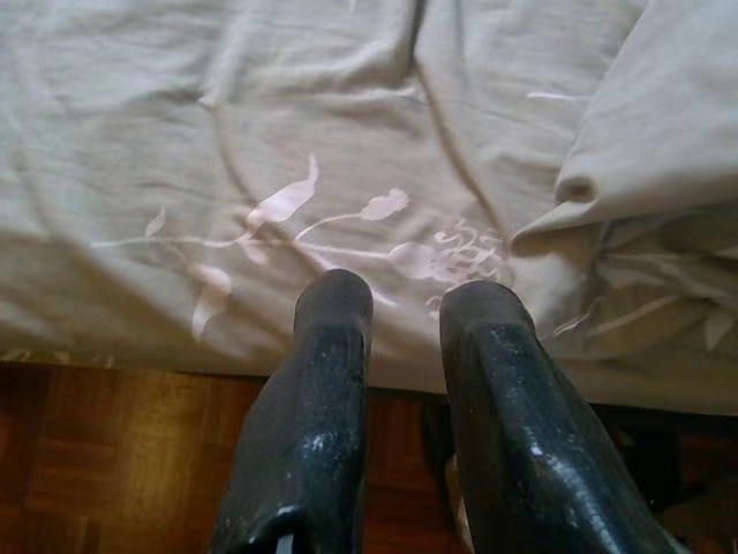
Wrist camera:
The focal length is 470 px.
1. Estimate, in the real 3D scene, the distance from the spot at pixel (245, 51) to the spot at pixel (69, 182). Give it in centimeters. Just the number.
14.0
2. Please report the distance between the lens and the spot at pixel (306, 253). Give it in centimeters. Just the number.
27.7
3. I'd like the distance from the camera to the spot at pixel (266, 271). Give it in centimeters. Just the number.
28.0
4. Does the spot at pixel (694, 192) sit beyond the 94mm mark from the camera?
yep
